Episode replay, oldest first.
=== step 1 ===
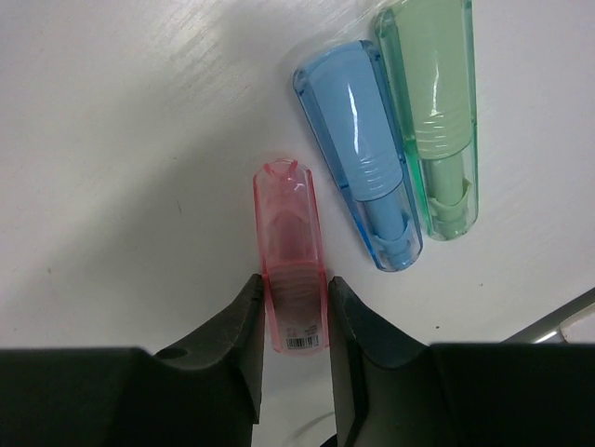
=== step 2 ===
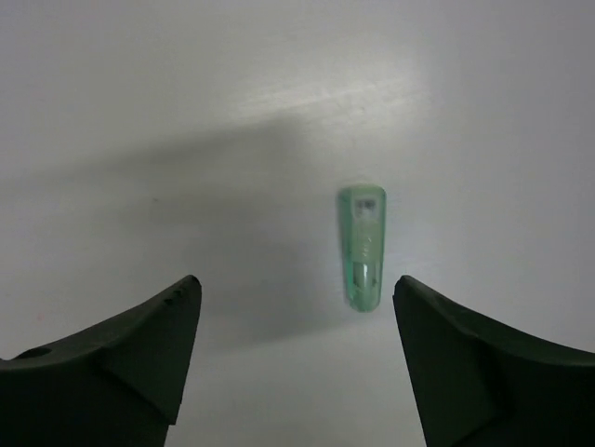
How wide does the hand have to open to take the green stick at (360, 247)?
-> 28 millimetres
